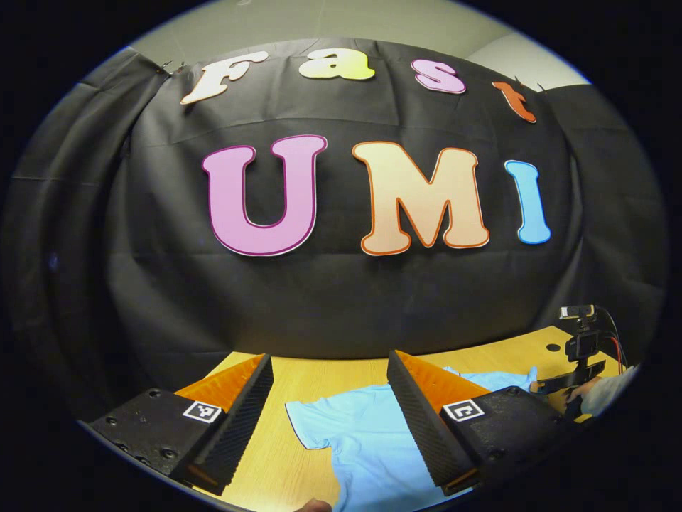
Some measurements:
Range to the surface at (379, 290) (cm)? Round it.
Answer:
50
What's the as-the-crow-flies distance from the surface at (305, 150) to the surface at (395, 259) (cm)? Round it.
Answer:
34
What's the spatial distance between the surface at (379, 290) and the surface at (273, 113) (cm)? Round it.
Answer:
56
From the camera's point of view, is the surface at (305, 150) more than 80 centimetres away? Write 1 for yes and 0 for no.
Answer:
0
whether the surface at (273, 113) is farther from the viewer than the surface at (361, 395)
Write 1 for yes and 0 for no.
Answer:
1
Is the surface at (395, 259) at less than 84 centimetres from the camera? Write 1 for yes and 0 for no.
Answer:
1
The surface at (329, 163) is how far from the camera (cm)? Round it.
Answer:
47
How far is the surface at (354, 430) from me, looking through this camera (cm)? Round it.
Answer:
28
